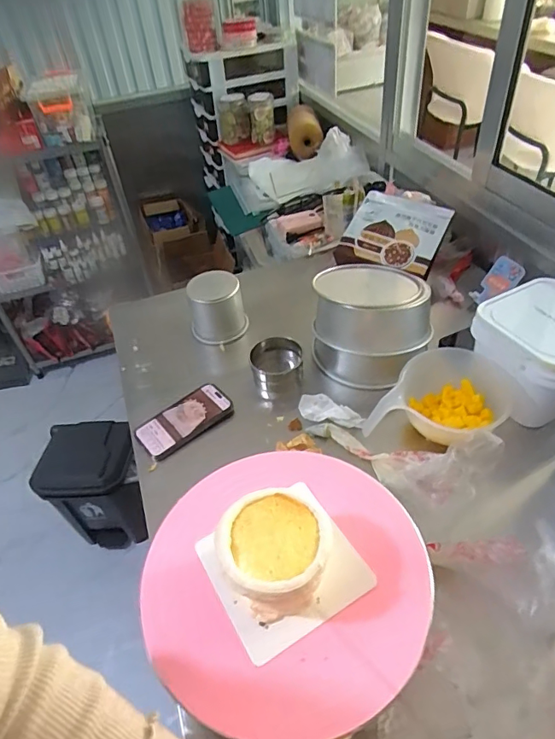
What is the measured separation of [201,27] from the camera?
154.7cm

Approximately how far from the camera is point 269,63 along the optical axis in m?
1.61

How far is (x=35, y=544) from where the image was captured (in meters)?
1.57

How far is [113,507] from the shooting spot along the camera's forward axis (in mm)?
1266

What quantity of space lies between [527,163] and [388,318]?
2.21 m

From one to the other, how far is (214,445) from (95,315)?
1.24 m

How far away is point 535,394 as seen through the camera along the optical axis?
67.8 centimetres

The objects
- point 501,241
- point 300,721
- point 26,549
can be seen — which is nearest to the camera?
point 300,721

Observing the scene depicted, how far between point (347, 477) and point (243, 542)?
0.17m

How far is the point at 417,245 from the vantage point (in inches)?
38.00

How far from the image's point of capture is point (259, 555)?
444 millimetres

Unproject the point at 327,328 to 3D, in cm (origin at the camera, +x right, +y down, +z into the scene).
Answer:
(8.5, -7.0, 83.1)

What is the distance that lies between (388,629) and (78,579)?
121.7 cm

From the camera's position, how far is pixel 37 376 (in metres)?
1.91

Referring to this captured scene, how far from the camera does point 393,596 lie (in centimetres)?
47.3

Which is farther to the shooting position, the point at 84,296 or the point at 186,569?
the point at 84,296

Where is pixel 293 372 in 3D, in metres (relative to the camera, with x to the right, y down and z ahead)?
(0.027, 0.005, 0.828)

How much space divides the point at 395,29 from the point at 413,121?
0.22 meters

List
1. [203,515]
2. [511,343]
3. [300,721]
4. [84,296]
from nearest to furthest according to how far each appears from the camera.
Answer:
[300,721] → [203,515] → [511,343] → [84,296]

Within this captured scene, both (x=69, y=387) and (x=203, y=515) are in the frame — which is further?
(x=69, y=387)

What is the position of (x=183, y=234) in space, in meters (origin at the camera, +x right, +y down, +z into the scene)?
(-0.341, -0.490, 1.770)

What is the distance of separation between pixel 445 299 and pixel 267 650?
2.489ft

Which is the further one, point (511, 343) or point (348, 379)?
point (348, 379)
